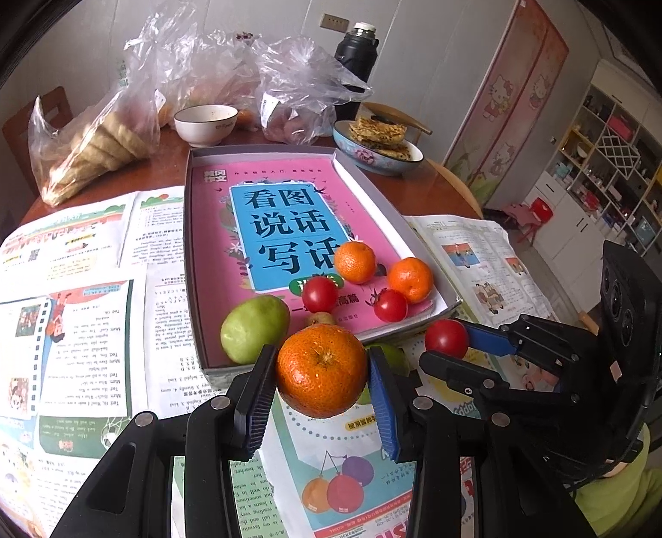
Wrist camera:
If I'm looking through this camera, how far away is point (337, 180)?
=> 0.371 meters
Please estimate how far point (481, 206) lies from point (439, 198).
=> 2.126 meters
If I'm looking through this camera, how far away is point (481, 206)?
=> 2.156 meters
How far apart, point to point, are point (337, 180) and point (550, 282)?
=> 2.820 meters
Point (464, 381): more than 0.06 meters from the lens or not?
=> yes
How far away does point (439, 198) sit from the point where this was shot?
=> 0.469 meters
